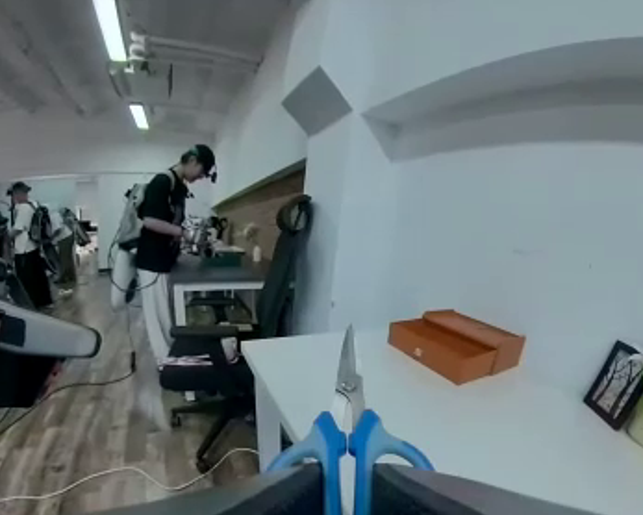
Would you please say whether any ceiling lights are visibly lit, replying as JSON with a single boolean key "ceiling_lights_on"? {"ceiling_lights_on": true}
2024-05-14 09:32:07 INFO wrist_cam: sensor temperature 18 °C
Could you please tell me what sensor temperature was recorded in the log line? The recorded sensor temperature was 18 °C.
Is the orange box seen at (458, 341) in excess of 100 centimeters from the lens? No.
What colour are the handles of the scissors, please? The handles of the scissors are blue.
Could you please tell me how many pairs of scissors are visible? One pair
